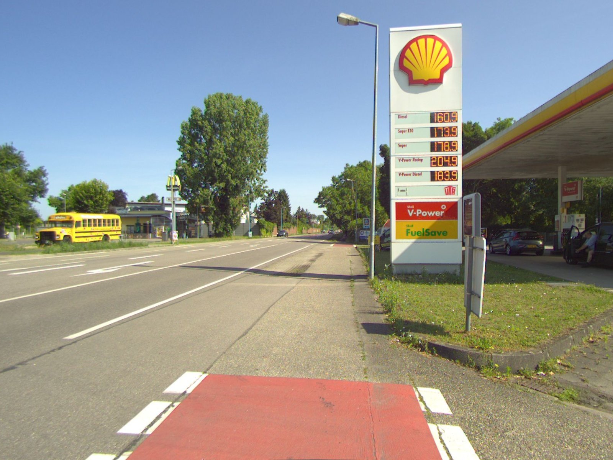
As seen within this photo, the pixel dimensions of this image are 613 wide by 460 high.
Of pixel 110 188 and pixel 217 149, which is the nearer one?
pixel 110 188

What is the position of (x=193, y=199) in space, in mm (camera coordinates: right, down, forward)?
(-19567, -5126, 66000)

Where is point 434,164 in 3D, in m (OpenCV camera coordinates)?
(3.69, -1.81, 10.78)

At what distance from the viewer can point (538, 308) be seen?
6.28 m

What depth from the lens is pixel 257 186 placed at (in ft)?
234

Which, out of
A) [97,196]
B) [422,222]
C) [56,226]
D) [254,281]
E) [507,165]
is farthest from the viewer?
[97,196]

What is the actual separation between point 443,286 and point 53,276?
9854mm

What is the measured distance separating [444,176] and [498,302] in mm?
4800

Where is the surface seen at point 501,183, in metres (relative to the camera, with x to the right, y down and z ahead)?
(19.85, -4.54, 37.78)

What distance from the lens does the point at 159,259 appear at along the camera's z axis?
51.0 feet

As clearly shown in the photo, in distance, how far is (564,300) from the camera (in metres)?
7.00

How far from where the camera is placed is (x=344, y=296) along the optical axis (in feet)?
26.6

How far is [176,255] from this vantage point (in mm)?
17850

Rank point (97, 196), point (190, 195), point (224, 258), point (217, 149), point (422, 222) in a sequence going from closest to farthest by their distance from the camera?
1. point (422, 222)
2. point (224, 258)
3. point (97, 196)
4. point (217, 149)
5. point (190, 195)

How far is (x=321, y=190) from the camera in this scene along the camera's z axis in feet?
195

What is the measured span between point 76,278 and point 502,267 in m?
12.3

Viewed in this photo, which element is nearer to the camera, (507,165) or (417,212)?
(417,212)

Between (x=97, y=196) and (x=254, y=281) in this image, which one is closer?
(x=254, y=281)

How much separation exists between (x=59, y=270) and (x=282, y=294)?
25.3 ft

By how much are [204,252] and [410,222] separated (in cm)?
1246

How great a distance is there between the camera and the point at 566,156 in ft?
62.4

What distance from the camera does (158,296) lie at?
305 inches

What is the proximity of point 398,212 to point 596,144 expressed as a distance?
39.3 feet
